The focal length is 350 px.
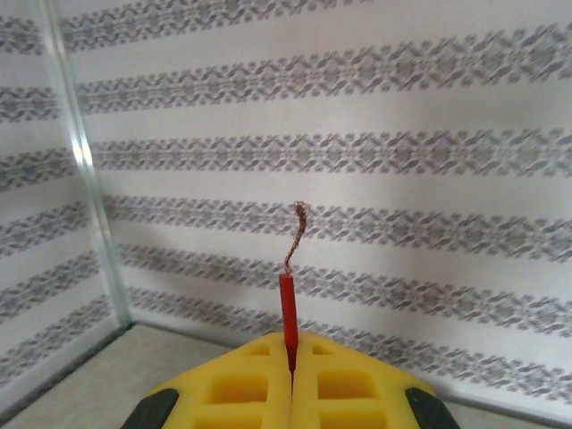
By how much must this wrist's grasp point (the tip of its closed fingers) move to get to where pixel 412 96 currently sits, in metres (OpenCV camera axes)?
(0.199, -0.228, 0.459)

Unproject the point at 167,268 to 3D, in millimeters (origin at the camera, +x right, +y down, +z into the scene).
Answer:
(-304, 129, 899)

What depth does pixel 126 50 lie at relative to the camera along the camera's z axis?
0.73 m

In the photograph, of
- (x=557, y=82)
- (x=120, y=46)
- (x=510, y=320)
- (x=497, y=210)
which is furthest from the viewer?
(x=120, y=46)

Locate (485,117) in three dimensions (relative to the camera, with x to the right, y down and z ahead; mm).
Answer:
(298, -150, 520)

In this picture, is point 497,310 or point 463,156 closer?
point 463,156

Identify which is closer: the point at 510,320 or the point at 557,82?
the point at 557,82

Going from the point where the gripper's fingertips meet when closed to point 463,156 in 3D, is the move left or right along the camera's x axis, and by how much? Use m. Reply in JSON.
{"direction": "right", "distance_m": 0.278}

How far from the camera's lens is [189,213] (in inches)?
31.93

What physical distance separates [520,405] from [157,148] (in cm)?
88.7

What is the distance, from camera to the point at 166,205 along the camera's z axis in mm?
830

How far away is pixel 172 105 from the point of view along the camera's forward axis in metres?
0.73

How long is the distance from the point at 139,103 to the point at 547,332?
89.4cm

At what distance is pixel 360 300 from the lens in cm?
70.7

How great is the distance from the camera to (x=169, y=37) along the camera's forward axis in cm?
68.4

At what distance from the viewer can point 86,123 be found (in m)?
0.84

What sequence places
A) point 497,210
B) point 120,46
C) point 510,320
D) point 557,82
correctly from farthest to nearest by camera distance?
point 120,46 → point 510,320 → point 497,210 → point 557,82

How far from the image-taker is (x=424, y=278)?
0.64 m

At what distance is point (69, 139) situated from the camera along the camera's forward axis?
2.728 ft

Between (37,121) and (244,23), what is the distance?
51.0 centimetres

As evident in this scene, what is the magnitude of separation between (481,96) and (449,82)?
0.05 m

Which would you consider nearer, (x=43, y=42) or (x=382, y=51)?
(x=382, y=51)

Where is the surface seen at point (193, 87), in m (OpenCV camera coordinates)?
(-0.186, -0.262, 0.701)

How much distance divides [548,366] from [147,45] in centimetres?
96.0

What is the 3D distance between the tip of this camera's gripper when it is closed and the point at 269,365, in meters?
0.02

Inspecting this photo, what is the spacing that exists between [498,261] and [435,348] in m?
0.21

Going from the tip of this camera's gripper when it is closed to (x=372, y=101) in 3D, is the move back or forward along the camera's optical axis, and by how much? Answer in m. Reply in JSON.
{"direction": "forward", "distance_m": 0.486}
